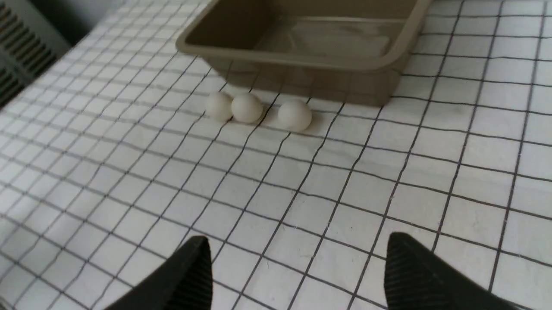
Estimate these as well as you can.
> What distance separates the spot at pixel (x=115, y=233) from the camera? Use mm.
503 mm
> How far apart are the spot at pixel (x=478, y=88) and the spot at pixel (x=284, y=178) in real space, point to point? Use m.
0.24 m
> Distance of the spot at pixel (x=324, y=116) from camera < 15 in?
No
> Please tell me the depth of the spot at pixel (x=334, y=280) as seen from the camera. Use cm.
36 cm
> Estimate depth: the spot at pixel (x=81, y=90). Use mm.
799 mm
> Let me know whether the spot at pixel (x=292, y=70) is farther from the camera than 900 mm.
No
